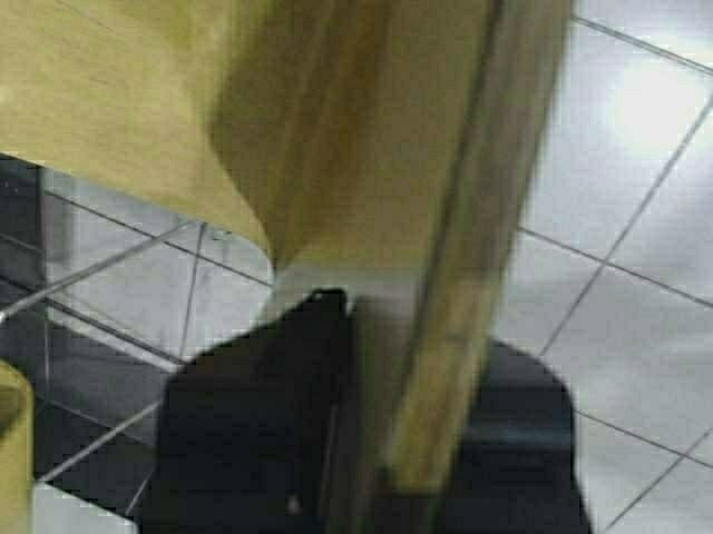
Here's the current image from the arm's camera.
Which has the larger depth value, the point at (35,209) or the point at (580,243)? point at (35,209)
Estimate the camera's range to the point at (109,476). Answer in cm. Digits only. 138.0
Tell me the distance between the point at (109,476) and the point at (143,403). Answer in cm. Digits only. 18.6
As seen in the photo, which lies farther from the camera: the point at (65,250) or the point at (143,403)? point at (143,403)
what is distance of the point at (652,453) to the camera
Answer in cm. Digits only. 110.7
Judging from the image, how far is the point at (580,243) from the point at (65,250)? Answer in cm. Digits only. 79.2
please estimate depth for the point at (560,147)
Answer in cm. Digits only. 84.5
Estimate the true distance between the point at (652,453) and the point at (35,209). Answer in cm. Digits only. 102.2
